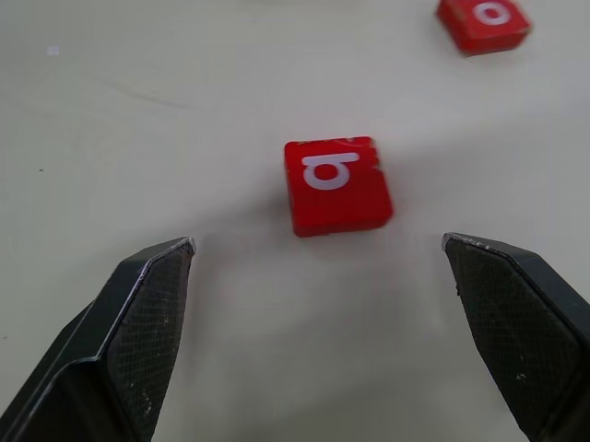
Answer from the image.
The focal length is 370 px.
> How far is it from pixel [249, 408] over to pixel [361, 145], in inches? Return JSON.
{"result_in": 3.2}
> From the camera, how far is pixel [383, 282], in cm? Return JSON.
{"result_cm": 10.5}
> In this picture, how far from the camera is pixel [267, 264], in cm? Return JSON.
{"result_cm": 10.6}
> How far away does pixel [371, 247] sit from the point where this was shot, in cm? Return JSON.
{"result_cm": 11.0}
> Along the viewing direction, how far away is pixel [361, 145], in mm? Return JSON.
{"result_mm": 114}
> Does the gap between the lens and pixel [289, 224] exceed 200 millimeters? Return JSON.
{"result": false}
